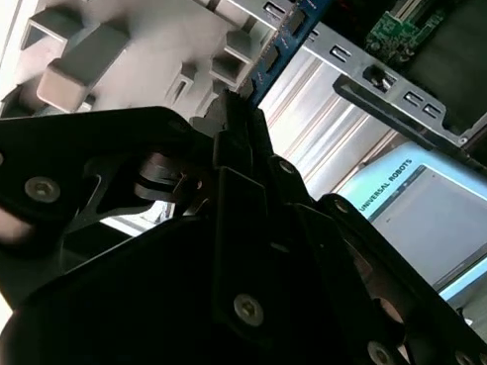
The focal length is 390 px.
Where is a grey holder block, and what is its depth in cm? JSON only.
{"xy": [70, 75], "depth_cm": 26.0}
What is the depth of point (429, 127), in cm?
23.4
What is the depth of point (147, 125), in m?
0.111
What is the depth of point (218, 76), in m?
0.361
